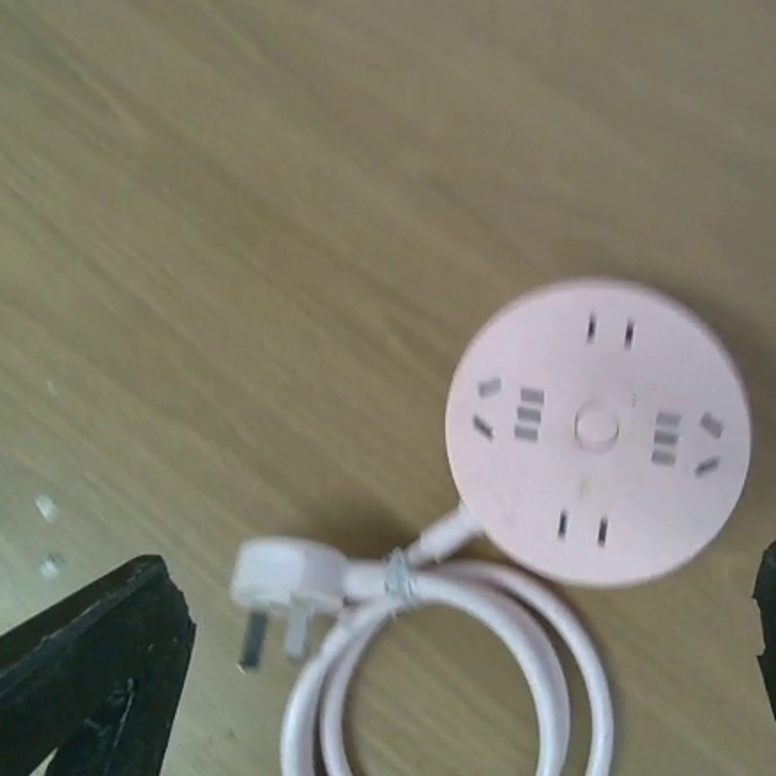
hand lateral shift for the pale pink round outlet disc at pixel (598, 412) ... 4.1 cm to the right
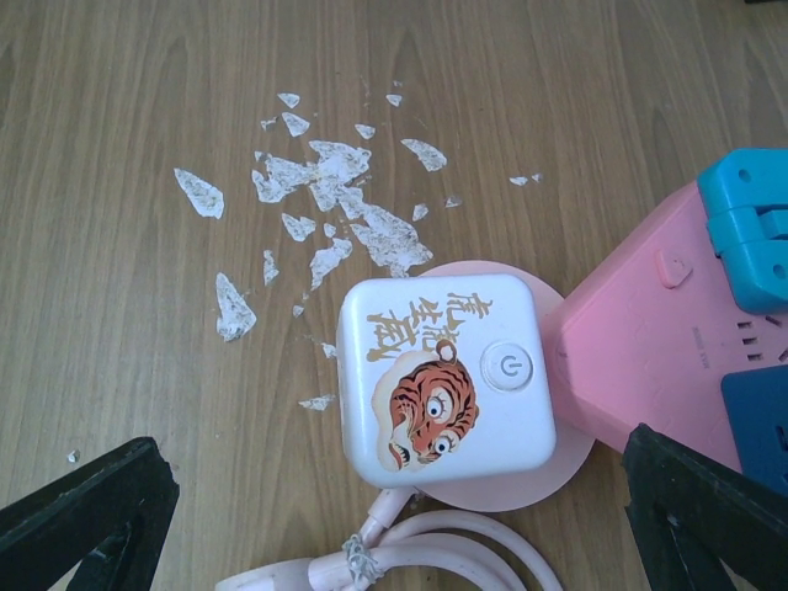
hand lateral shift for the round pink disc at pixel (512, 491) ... 4.4 cm to the right
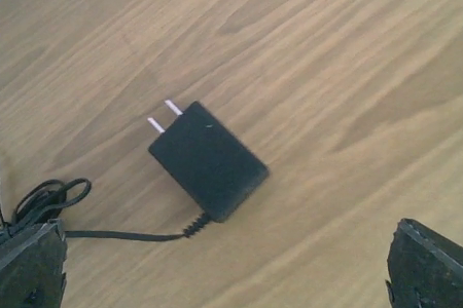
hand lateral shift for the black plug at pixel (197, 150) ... 1.2 cm to the left
